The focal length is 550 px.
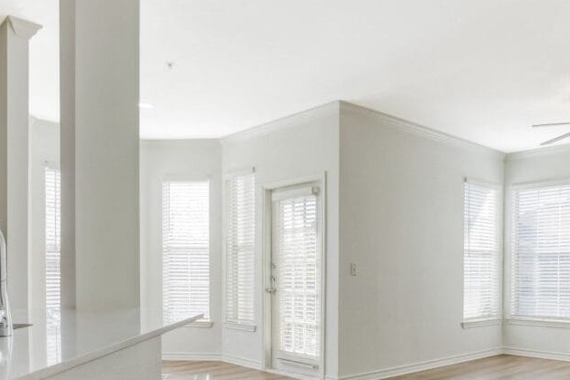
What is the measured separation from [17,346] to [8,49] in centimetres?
290

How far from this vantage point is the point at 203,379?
5.55 m

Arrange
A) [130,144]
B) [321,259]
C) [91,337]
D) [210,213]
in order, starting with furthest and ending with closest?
[210,213] > [321,259] > [130,144] > [91,337]

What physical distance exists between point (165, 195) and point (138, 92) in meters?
4.26

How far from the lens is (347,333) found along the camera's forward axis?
5.22 m

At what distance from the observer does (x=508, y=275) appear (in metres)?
7.17

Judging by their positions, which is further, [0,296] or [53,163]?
[53,163]

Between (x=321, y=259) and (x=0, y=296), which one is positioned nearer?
(x=0, y=296)

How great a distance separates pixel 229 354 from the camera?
258 inches

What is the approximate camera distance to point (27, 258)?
13.1 ft

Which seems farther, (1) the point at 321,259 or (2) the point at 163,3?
(1) the point at 321,259

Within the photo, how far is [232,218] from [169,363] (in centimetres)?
198

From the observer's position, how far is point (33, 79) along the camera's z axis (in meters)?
4.98

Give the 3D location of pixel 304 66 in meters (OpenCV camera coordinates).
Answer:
(0.17, -0.94, 4.54)

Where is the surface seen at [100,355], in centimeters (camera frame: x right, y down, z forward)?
(-50, 45, 146)

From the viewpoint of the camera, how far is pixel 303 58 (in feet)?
14.3

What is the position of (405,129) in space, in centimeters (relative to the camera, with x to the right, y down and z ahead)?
(134, -63, 609)

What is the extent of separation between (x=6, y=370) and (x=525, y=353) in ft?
23.1

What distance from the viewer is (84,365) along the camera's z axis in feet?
5.76

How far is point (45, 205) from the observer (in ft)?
20.3

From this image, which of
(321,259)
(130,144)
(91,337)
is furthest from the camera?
(321,259)

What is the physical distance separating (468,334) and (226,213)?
11.1 feet

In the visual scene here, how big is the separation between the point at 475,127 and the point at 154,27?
151 inches
